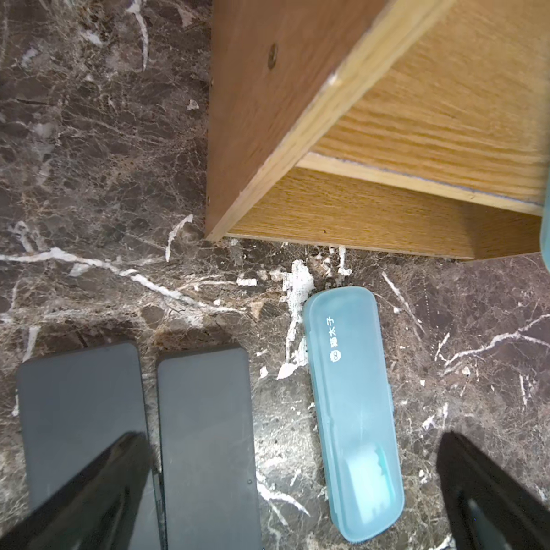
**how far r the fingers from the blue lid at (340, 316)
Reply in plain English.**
The separation between the fingertips and the blue lid at (340, 316) measures 19.8 cm.

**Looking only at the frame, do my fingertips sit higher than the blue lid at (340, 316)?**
No.

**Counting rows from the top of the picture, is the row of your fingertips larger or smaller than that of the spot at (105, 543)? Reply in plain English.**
The row number is smaller for the fingertips.

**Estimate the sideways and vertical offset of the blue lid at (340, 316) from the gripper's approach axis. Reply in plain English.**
To line the gripper up with the blue lid at (340, 316) in its own frame, it should move 4.5 cm to the right and 7.4 cm down.

